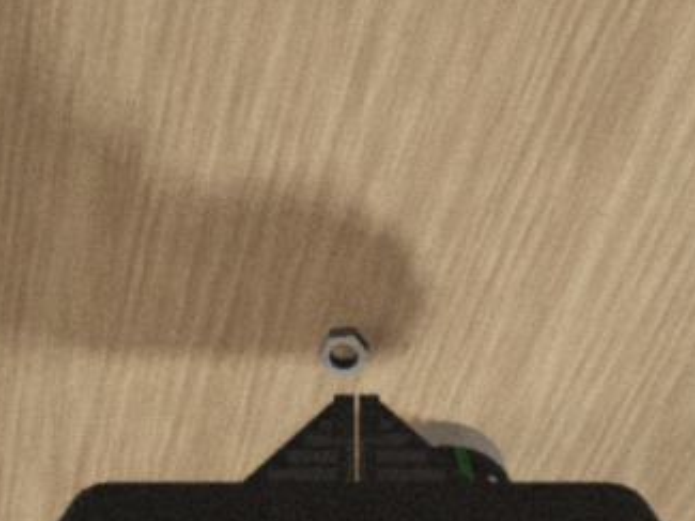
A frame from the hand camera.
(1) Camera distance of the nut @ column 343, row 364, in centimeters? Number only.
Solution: 21.5
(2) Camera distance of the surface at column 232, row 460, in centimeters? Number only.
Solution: 23.6
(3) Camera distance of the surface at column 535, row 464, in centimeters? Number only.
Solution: 23.3
